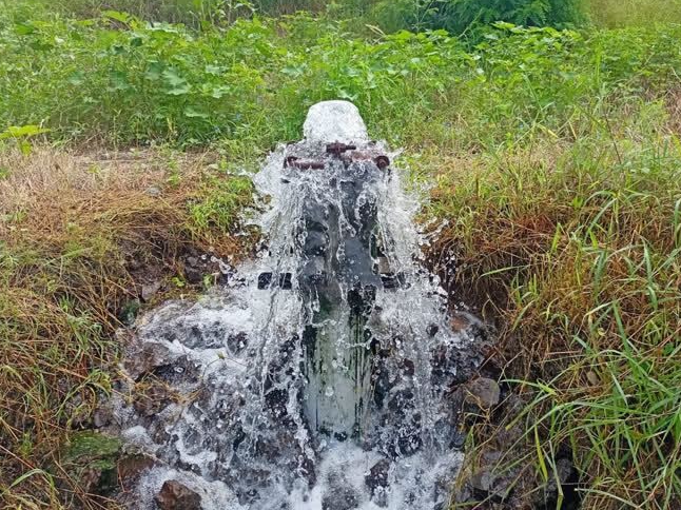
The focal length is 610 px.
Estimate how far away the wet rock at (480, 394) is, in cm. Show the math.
Edges: (464, 392), (500, 392)
Actual size ≈ 13.9 cm
Apparent size = 500 − 464 = 36 px
Distance from the camera = focal length × actual size / apparent size = 610 × 13.9 / 36 = 235.5 cm
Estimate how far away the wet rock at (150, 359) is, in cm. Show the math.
Edges: (124, 370), (168, 348)
Actual size ≈ 20.3 cm
Apparent size = √((168 − 124)² + (370 − 348)²) = 49 px
Distance from the camera = focal length × actual size / apparent size = 610 × 20.3 / 49 = 252.7 cm
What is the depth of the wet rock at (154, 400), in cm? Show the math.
Edges: (133, 399), (170, 399)
Actual size ≈ 14.5 cm
Apparent size = 170 − 133 = 37 px
Distance from the camera = focal length × actual size / apparent size = 610 × 14.5 / 37 = 239.1 cm
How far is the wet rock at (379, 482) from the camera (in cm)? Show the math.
Edges: (383, 458), (378, 505)
Actual size ≈ 17.8 cm
Apparent size = √((383 − 378)² + (505 − 458)²) = 47 px
Distance from the camera = focal length × actual size / apparent size = 610 × 17.8 / 47 = 231.0 cm
